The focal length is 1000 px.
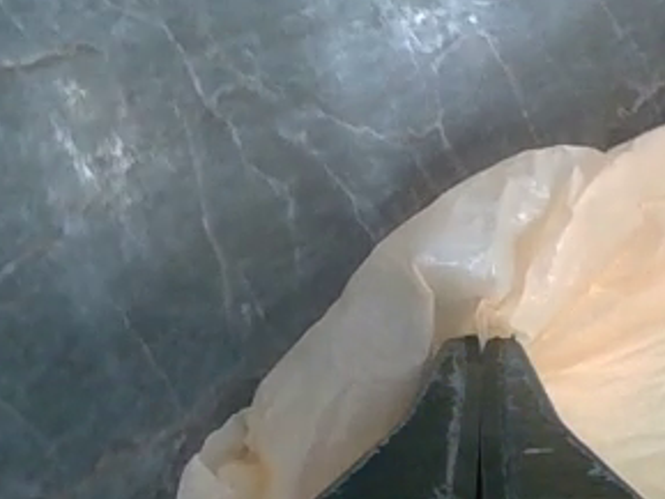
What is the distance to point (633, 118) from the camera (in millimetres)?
177

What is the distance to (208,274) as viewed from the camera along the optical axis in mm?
139

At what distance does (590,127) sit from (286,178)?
0.060 m

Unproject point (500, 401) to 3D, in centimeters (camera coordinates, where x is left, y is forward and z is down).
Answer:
(-2.0, 11.5, 1.8)

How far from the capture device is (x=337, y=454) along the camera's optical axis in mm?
148

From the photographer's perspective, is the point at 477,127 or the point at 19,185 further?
the point at 477,127

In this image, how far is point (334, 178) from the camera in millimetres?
147

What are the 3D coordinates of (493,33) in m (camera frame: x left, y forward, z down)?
(-0.026, 0.157, -0.035)

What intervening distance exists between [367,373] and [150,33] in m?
0.057

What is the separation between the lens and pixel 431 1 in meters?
0.151

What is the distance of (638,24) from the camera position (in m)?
0.174

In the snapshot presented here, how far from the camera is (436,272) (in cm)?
15.4

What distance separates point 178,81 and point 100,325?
33 mm

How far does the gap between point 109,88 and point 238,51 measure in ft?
0.059

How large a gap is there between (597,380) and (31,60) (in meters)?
0.107

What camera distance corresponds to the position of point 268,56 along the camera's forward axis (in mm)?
139

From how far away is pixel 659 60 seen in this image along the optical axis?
0.583 ft

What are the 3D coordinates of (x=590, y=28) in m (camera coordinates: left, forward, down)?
(-0.045, 0.168, -0.038)
